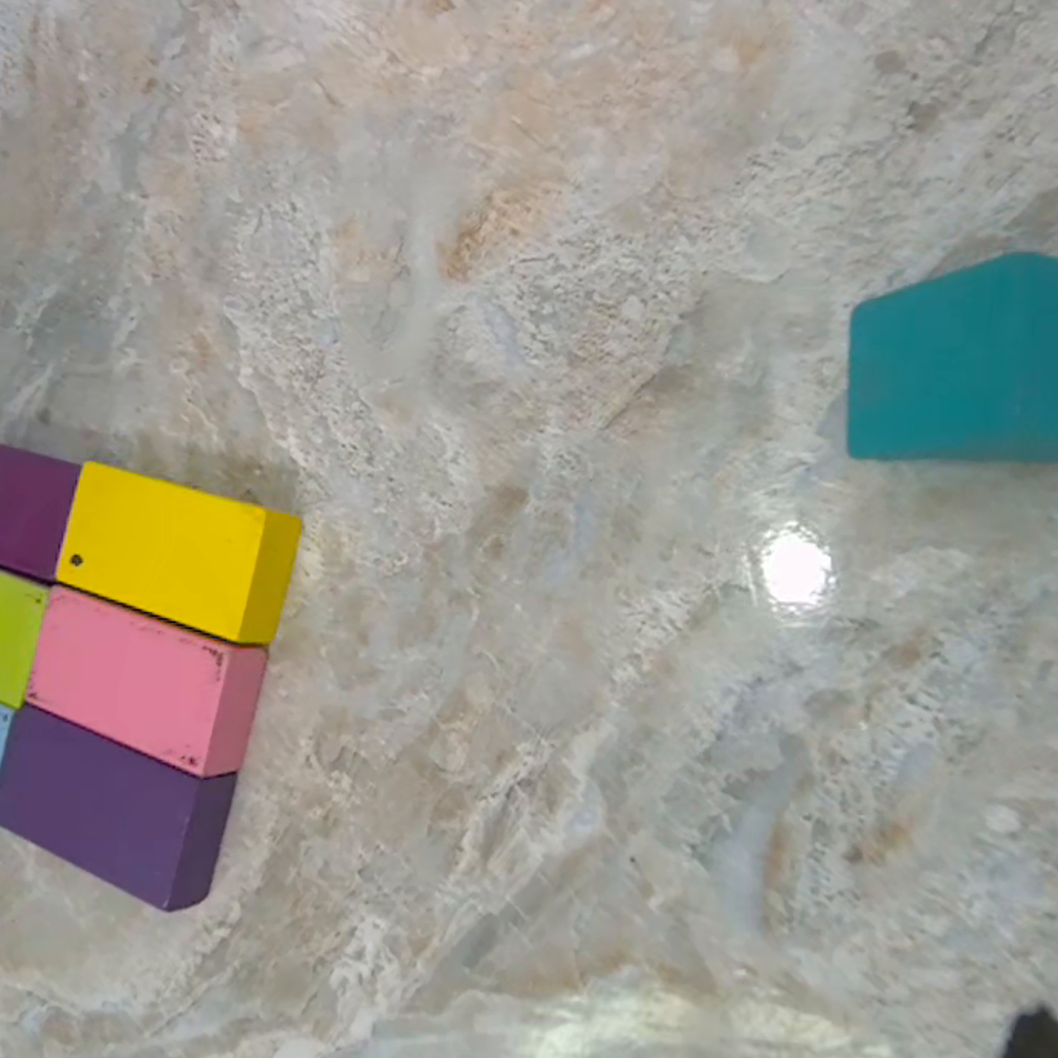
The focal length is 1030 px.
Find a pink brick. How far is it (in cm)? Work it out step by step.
Location: (136, 678)
Opposite edges: (125, 745), (163, 622)
Span in pixels = √((163 − 125)² + (745 − 622)²) = 129 px
Actual span ≈ 2.9 cm
Depth = focal length × actual span / span in pixels = 1030 × 2.9 / 129 = 23.2 cm
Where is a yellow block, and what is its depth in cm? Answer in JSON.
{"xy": [166, 549], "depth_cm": 25.5}
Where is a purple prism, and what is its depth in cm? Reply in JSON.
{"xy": [96, 800], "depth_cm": 25.2}
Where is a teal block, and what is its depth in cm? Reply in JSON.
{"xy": [1028, 357], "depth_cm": 17.3}
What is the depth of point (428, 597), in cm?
24.2
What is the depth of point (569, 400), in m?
0.235
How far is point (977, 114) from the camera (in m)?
0.209
